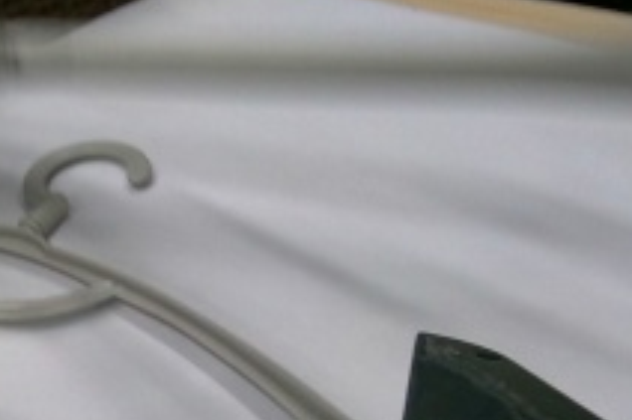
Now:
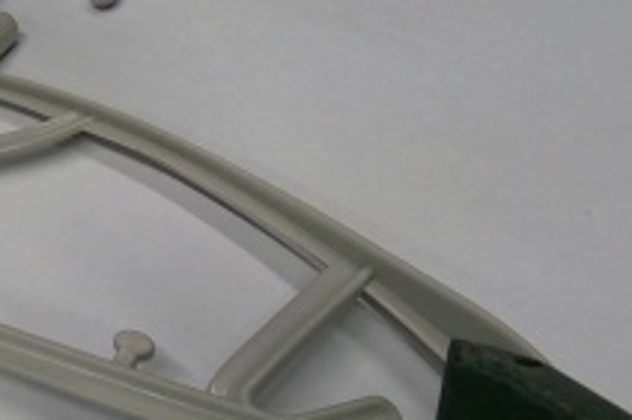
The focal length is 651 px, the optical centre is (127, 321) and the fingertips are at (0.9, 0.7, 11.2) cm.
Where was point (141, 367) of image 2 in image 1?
out of view
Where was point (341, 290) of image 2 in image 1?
out of view
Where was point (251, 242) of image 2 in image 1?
[243, 394]
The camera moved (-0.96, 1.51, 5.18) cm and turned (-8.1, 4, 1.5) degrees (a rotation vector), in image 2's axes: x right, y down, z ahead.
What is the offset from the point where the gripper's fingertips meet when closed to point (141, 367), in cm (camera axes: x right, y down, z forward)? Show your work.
Same point in image 1: out of view, so can't triangulate
Estimated depth: about 16.5 cm
Right of the camera = (x - centre x) * depth / focal length = (141 - 127) * 16.5 / 651 = 0.4 cm
Down from the camera = (y - centre y) * depth / focal length = (367 - 321) * 16.5 / 651 = 1.2 cm
From the fingertips = (right, down, depth) - fingertips = (0.4, 1.2, 16.5) - (0.9, 0.7, 11.2) = (-0.5, 0.5, 5.3) cm
Between the fingers? no
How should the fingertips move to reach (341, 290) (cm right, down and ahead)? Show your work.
Same point in image 1: out of view, so can't triangulate
Estimated depth: about 17.0 cm
Right of the camera = (x - centre x) * depth / focal length = (341 - 127) * 17.0 / 651 = 5.6 cm
Down from the camera = (y - centre y) * depth / focal length = (290 - 321) * 17.0 / 651 = -0.8 cm
From the fingertips = (right, down, depth) - fingertips = (5.6, -0.8, 17.0) - (0.9, 0.7, 11.2) = (4.7, -1.5, 5.8) cm
Between the fingers? no
